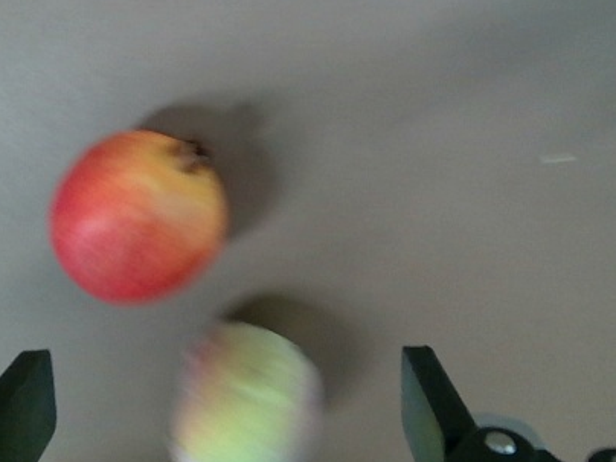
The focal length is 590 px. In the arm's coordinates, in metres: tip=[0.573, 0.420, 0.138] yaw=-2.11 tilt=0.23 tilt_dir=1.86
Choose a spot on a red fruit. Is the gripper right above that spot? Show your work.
Red fruit: at (139, 206)
Going straight down, the gripper lands at: (286, 185)
Offset right in the image ~ -0.056 m
Offset up in the image ~ 0.007 m (as if seen from straight overhead; perspective puts the point's pixel below the landing spot)
Image right, in the arm's axes = (cos(yaw), sin(yaw)) = (cos(-2.11), sin(-2.11)) = (-0.513, -0.858)
Image up, in the arm's axes = (-sin(yaw), cos(yaw)) = (0.858, -0.513)
Move = offset right * image right + offset up * image up = -0.056 * (-0.513, -0.858) + 0.007 * (0.858, -0.513) = (0.035, 0.044) m
Goal = tip + move = (0.573, 0.420) + (0.035, 0.044) = (0.608, 0.464) m
Distance to move = sqrt(0.035**2 + 0.044**2) = 0.056 m
Lined up (within 0.02 m)? 0.056 >= 0.02, so no
